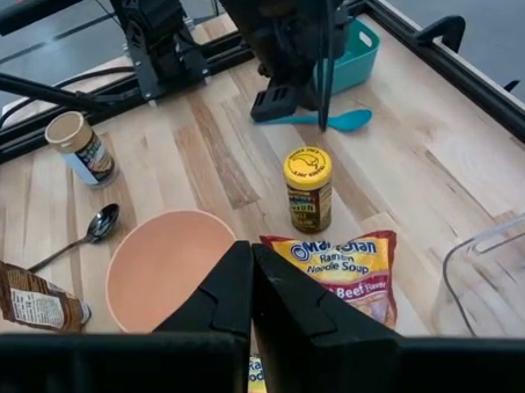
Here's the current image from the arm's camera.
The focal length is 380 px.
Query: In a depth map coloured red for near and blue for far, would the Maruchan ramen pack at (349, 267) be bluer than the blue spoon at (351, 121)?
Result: No.
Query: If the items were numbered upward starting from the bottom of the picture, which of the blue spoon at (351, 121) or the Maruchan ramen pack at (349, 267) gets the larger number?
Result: The blue spoon.
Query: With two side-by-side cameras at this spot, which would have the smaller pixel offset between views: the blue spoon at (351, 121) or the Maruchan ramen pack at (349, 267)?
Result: The blue spoon.
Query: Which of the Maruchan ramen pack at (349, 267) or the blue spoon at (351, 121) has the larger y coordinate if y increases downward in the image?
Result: The Maruchan ramen pack.
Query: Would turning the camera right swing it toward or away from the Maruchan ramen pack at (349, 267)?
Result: Toward.
